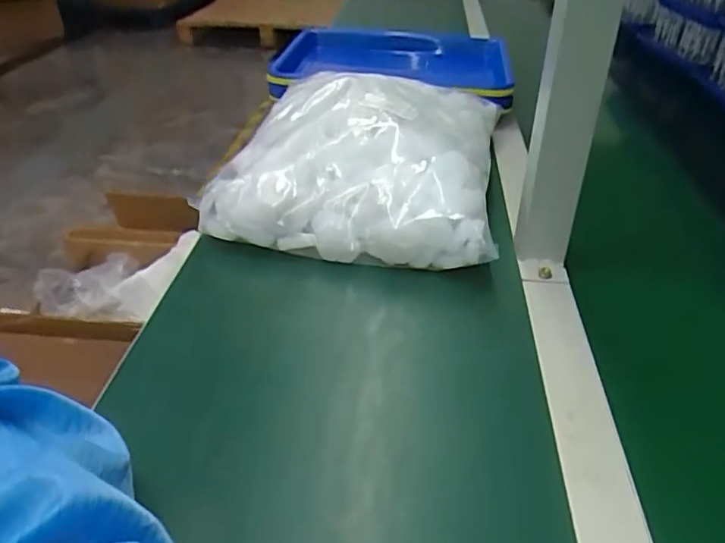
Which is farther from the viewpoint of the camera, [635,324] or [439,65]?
[439,65]

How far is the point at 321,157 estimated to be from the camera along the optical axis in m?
0.55

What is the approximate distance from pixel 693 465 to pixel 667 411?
65mm

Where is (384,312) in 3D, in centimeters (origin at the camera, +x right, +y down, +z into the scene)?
(1.7, 3.3, 47.4)

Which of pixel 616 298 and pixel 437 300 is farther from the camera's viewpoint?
pixel 616 298

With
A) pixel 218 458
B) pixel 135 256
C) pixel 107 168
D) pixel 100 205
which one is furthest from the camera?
pixel 107 168

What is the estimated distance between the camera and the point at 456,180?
57.8 cm

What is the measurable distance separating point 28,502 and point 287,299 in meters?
0.29

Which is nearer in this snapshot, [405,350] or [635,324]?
[405,350]

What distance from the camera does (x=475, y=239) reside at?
0.49 m

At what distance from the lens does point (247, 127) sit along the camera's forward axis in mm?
2212

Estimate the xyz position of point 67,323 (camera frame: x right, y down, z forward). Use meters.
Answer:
(-0.396, 0.070, 0.800)

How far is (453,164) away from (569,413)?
255 mm

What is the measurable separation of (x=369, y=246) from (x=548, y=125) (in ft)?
0.57

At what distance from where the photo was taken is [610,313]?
56.8cm

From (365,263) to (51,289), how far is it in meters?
0.52

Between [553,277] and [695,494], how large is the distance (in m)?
0.30

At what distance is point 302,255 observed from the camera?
20.66 inches

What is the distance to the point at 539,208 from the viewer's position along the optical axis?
55.5 centimetres

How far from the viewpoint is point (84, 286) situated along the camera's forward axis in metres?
0.81

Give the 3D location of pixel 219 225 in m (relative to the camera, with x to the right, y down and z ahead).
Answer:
(-0.124, -0.040, 0.517)

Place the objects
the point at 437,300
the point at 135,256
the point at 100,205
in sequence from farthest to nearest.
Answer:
the point at 100,205 > the point at 135,256 > the point at 437,300

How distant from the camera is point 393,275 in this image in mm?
509
